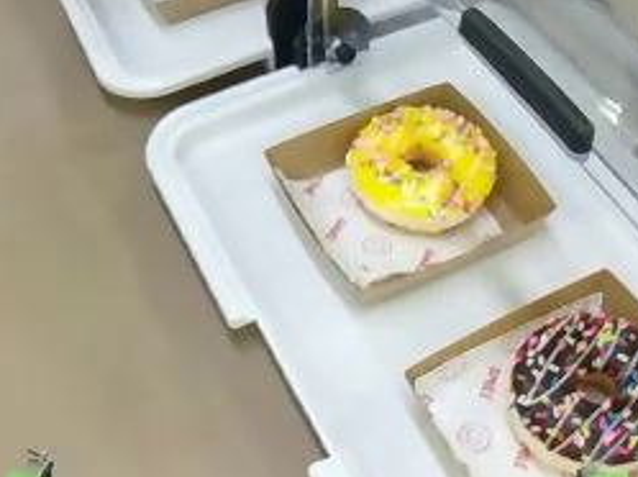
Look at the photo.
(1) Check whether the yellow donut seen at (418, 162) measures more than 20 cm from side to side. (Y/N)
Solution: N
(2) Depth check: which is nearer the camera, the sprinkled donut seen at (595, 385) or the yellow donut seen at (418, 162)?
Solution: It looks like the sprinkled donut is nearer.
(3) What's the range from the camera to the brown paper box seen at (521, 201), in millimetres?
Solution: Approximately 570 mm.
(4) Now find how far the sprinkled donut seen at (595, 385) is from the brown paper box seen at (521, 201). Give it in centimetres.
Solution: About 14.6 cm, straight-line.
